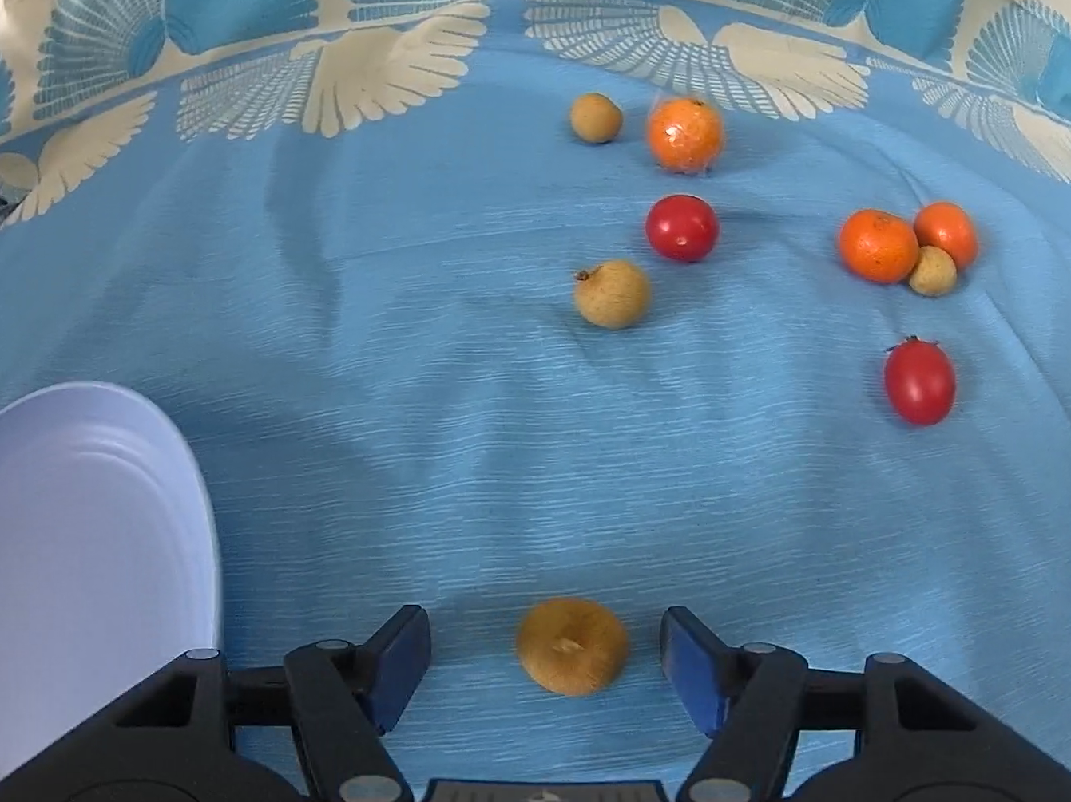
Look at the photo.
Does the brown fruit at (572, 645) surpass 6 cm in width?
nope
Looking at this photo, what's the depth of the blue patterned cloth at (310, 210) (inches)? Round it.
10 in
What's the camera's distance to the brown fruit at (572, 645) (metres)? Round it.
0.14 m
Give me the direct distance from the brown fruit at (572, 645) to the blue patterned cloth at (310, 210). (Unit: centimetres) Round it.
23 cm
